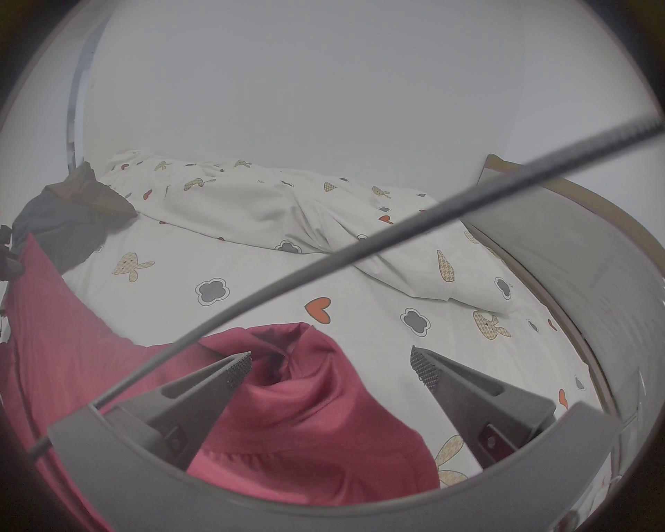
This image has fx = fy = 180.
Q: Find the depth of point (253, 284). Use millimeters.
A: approx. 237mm
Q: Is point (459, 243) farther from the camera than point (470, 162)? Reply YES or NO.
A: NO
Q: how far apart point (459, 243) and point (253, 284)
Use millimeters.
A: approx. 415mm
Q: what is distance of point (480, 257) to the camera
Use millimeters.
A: approx. 311mm
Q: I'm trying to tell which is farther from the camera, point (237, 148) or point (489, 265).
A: point (237, 148)
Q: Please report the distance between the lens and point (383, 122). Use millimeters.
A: approx. 617mm
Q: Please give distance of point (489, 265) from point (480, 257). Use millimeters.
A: approx. 26mm
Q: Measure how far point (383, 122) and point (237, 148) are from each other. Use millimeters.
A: approx. 648mm
